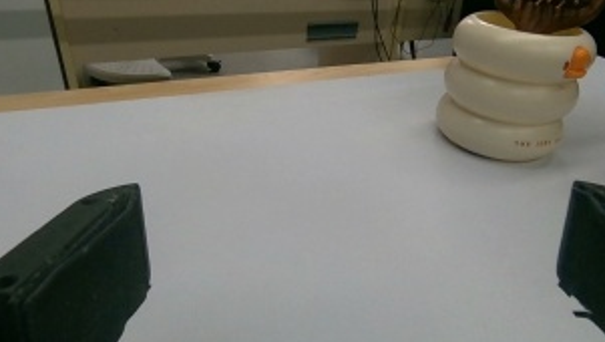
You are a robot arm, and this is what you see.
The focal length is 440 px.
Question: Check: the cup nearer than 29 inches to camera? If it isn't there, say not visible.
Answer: yes

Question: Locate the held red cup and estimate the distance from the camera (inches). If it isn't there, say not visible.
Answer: not visible

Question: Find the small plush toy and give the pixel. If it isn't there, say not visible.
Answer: not visible

